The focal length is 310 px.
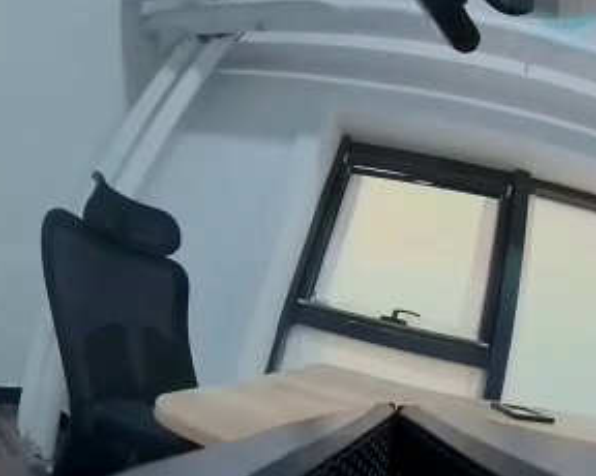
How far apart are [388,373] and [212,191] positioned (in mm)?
1078

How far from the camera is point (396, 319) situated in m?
1.289

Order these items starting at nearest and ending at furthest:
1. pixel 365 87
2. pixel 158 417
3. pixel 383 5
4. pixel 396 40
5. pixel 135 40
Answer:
1. pixel 158 417
2. pixel 383 5
3. pixel 396 40
4. pixel 365 87
5. pixel 135 40

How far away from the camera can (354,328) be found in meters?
1.288

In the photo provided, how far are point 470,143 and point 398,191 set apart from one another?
42.3cm

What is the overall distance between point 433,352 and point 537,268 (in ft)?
2.130

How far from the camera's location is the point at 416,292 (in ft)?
4.277

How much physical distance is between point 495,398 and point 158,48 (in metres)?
2.447

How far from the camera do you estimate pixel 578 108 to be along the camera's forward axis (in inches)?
38.03

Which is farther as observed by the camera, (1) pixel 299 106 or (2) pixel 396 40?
(1) pixel 299 106

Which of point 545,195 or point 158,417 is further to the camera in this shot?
point 545,195

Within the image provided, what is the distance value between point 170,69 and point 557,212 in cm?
203.3

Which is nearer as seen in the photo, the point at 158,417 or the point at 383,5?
the point at 158,417

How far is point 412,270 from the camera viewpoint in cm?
134.1

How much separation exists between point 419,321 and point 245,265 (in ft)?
2.507

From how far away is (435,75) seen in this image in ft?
4.023

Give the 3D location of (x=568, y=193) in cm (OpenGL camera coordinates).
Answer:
(130.4, 24.4, -115.2)

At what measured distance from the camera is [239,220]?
1.293 m

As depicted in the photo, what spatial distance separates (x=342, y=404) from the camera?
49.6 centimetres

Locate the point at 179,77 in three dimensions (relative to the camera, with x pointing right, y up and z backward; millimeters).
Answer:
(-582, 732, -1415)

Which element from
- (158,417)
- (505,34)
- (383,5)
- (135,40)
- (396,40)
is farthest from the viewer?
(135,40)

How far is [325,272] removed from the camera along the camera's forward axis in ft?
4.795

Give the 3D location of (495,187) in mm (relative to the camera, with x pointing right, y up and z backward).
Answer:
(925, 259, -1278)
